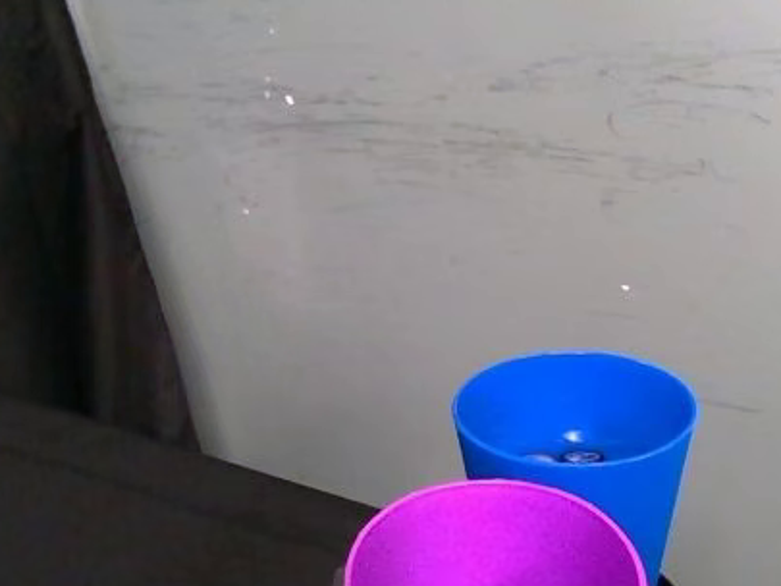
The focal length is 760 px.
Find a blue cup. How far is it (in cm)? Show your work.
Position in the image: (594, 425)
Edges: (483, 372), (678, 490)
Size in the image = sqrt((678 - 483)^2 + (490 - 372)^2) = 228 px
True size: about 6.3 cm
Depth = focal length * true size / size in the image = 760 * 6.3 / 228 = 21.0 cm
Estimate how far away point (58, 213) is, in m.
0.784
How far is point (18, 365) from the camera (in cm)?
78.0
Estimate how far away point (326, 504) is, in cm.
45.4
